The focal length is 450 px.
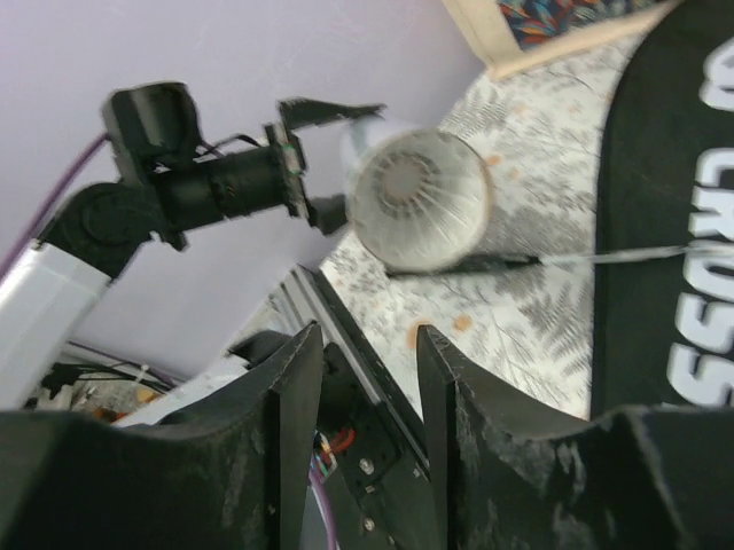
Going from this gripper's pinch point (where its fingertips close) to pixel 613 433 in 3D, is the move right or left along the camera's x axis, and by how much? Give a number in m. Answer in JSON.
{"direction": "right", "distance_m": 0.021}

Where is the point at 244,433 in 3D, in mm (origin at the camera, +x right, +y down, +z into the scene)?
(-18, 22, 65)

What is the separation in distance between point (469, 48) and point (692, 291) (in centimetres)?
52.0

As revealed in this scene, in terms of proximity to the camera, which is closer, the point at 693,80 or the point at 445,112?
the point at 693,80

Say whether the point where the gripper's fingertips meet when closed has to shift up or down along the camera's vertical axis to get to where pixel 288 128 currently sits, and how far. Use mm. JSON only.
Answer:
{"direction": "up", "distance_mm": 139}

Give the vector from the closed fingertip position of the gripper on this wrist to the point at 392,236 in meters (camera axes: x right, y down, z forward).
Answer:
(0.012, -0.040, 0.069)

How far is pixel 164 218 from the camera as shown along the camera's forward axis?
0.356 m

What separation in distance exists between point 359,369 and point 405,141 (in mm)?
386

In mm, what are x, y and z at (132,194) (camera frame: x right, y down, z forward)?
(-182, -65, 339)

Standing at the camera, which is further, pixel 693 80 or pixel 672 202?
pixel 693 80

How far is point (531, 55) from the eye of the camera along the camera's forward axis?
0.592 metres

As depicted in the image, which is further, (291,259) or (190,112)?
(291,259)

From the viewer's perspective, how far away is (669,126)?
0.410 metres

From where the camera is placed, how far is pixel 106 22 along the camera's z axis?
514mm

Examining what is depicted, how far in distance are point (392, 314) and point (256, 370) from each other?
459mm

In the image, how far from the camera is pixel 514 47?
593mm

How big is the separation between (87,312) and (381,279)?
0.354 m

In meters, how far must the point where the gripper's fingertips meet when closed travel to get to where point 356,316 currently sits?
0.456

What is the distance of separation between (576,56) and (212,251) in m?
0.574

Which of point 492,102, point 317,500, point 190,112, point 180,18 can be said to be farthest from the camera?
point 492,102

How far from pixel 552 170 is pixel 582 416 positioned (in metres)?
0.271

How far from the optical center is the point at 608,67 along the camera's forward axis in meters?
0.509

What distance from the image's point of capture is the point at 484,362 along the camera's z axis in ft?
1.442

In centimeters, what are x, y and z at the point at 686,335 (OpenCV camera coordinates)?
(23.3, 4.1, 32.8)

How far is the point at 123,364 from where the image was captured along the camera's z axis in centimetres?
71.1

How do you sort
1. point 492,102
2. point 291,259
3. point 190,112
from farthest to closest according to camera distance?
point 291,259 > point 492,102 > point 190,112

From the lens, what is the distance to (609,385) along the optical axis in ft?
1.130
